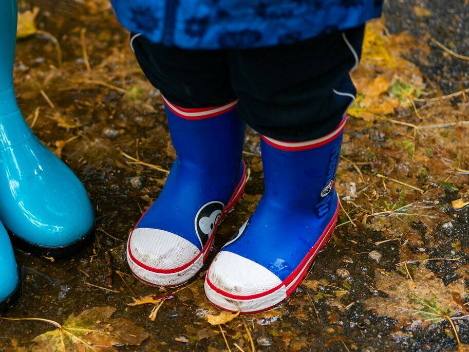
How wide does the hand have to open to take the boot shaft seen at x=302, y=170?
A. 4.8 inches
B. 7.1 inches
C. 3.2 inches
C

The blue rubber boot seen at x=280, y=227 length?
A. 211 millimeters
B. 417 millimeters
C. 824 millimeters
A

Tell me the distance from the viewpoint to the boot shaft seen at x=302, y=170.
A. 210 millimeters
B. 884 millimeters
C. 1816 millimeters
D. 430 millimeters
B

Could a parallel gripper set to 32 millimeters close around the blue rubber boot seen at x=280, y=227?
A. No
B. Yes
A

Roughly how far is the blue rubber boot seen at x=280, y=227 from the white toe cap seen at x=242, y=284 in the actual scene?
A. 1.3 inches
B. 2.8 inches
B

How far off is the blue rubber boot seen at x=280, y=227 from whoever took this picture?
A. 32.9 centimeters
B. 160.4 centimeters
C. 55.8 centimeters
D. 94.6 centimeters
D

